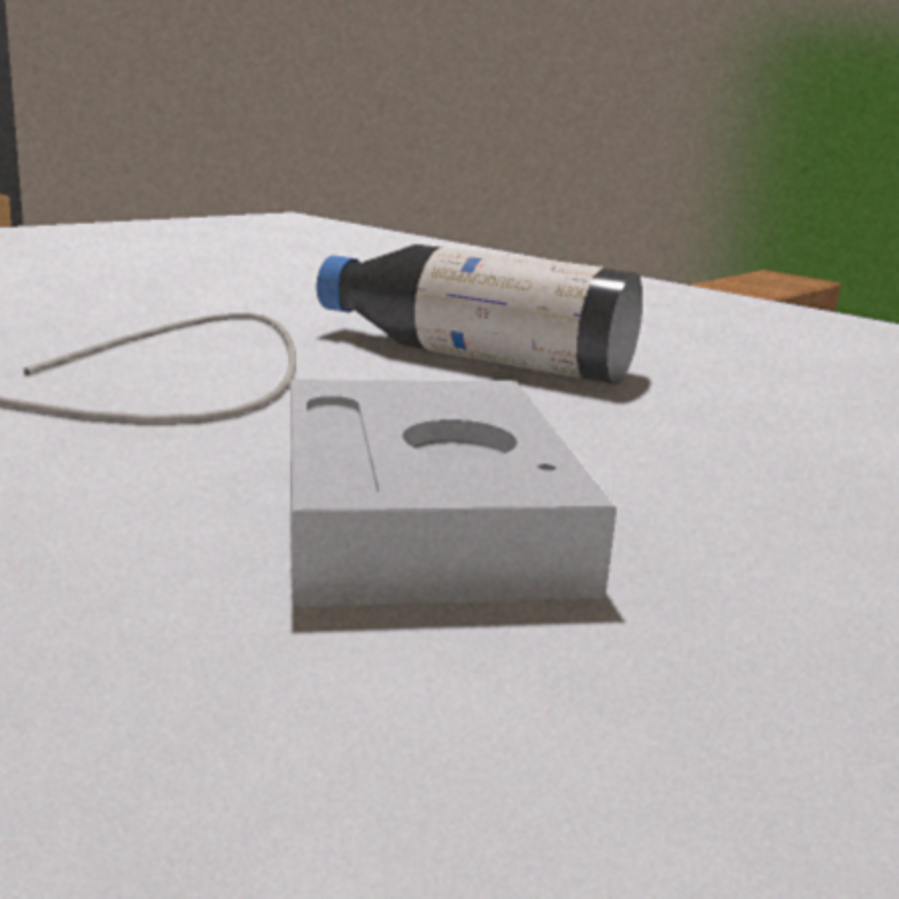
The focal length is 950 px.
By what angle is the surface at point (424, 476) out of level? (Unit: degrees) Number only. 0
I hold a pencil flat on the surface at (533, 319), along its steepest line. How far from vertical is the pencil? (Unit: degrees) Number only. 7
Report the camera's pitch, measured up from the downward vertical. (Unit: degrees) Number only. 70
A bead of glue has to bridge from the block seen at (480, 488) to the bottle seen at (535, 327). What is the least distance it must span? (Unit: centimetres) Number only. 8.9
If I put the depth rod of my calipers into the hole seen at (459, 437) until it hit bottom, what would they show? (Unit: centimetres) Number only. 0.7
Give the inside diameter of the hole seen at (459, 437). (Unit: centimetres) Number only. 3.5
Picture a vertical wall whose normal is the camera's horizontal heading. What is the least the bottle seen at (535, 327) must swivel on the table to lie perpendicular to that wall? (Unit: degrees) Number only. 64
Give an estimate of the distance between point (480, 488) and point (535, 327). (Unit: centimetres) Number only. 20.0
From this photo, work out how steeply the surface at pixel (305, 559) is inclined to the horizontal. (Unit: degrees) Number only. 90
